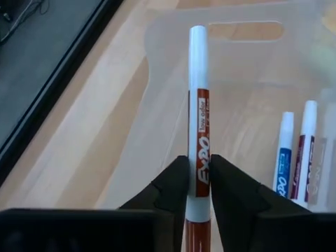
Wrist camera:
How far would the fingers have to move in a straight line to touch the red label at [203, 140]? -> Estimated at 15 millimeters.
